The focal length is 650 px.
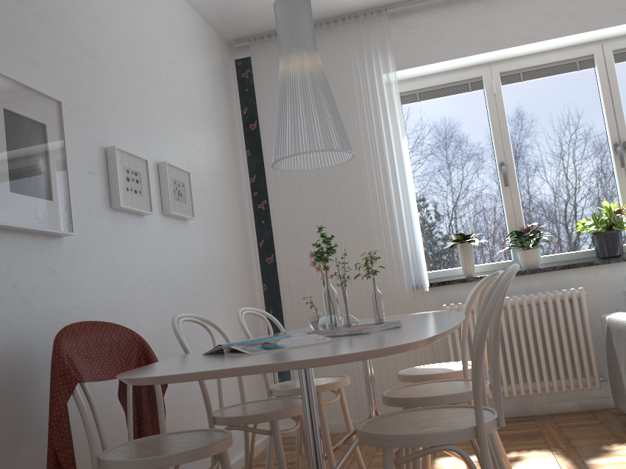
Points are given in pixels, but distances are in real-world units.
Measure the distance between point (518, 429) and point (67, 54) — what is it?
316cm

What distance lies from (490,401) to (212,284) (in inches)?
78.7

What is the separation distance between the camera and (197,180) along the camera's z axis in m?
3.86

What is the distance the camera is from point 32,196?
222 centimetres

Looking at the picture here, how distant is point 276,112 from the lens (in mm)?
2260

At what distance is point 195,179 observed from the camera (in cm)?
383

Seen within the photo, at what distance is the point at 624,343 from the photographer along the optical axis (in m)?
3.38

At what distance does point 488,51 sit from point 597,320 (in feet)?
6.36

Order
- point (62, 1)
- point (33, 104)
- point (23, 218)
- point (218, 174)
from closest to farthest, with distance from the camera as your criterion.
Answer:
1. point (23, 218)
2. point (33, 104)
3. point (62, 1)
4. point (218, 174)

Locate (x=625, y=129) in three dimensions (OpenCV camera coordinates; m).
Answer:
(2.13, -0.72, 4.46)

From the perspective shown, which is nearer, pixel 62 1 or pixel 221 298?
pixel 62 1

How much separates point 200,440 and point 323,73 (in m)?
1.28

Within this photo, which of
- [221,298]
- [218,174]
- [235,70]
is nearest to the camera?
[221,298]

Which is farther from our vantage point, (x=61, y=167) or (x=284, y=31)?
(x=61, y=167)

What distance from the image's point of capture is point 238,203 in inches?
180

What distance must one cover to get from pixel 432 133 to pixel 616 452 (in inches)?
98.7

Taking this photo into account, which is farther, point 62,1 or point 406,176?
point 406,176

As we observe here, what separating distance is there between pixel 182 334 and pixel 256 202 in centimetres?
234

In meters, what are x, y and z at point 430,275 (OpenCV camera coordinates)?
(0.84, 0.29, 4.67)

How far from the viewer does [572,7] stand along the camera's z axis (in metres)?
4.39

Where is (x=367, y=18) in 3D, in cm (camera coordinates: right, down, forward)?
(38, -153, 461)

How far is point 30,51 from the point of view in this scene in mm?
2421

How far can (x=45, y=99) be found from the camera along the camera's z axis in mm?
2389
